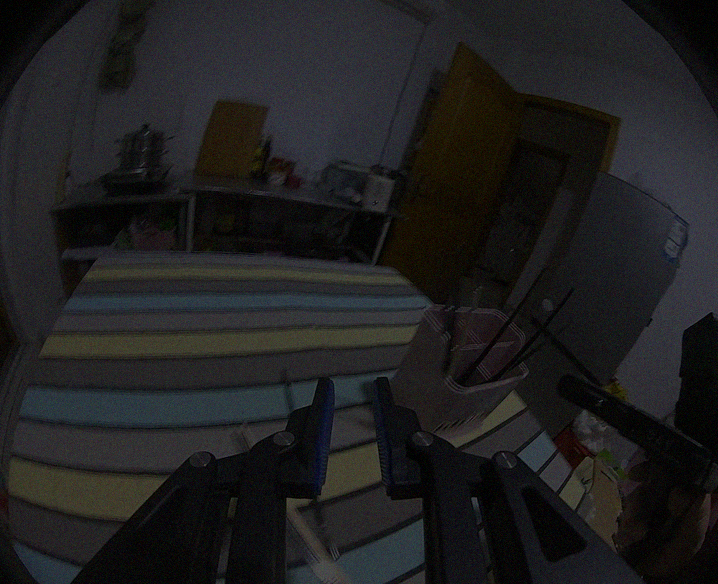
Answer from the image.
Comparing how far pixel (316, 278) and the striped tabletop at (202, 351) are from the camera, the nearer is the striped tabletop at (202, 351).
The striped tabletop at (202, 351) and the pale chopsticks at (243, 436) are 13.7 centimeters apart.
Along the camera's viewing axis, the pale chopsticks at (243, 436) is 24.8 centimeters out.
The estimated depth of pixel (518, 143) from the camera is 248.9 centimeters.
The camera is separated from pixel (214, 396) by 27.4 centimeters.
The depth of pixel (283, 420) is 28.2 centimeters.
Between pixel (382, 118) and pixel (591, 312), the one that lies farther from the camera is pixel (382, 118).
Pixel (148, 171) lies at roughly 82.0 centimeters from the camera.
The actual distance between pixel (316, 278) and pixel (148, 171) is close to 99.5 centimeters.
